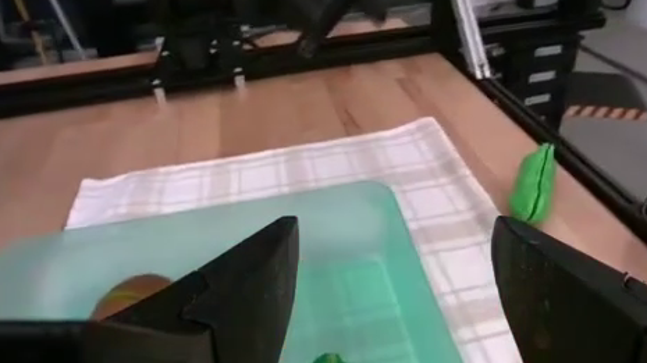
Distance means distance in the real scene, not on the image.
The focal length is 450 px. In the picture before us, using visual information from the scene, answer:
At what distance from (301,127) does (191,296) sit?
0.464m

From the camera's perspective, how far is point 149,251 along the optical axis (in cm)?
32.8

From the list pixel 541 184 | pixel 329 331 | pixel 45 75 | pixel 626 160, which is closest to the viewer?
pixel 329 331

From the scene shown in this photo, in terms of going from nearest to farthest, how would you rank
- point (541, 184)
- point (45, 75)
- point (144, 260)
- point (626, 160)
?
point (144, 260) < point (541, 184) < point (45, 75) < point (626, 160)

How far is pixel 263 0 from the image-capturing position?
0.263 m

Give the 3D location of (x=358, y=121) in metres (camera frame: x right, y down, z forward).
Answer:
(0.042, -0.070, 0.526)

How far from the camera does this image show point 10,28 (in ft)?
6.652

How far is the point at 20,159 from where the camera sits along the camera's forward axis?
52.3 cm

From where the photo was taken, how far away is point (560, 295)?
0.074m

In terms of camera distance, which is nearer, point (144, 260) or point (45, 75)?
point (144, 260)

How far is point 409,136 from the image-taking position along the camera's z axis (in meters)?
0.478

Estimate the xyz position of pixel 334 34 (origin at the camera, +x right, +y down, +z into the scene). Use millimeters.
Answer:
(19, -237, 713)

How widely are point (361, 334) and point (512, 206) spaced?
16.7 cm

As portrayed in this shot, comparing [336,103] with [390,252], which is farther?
[336,103]

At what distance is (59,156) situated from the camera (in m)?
0.519

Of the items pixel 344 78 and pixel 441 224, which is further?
pixel 344 78

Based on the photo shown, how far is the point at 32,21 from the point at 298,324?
228.6 cm

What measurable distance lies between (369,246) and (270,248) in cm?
26.4

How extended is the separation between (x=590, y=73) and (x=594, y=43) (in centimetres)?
52.7

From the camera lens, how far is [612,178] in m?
0.396

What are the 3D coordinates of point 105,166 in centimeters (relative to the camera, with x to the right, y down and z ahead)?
(-23.1, -1.7, 49.5)

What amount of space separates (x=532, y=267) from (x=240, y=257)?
0.054 metres

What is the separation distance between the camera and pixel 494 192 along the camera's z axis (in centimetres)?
40.3
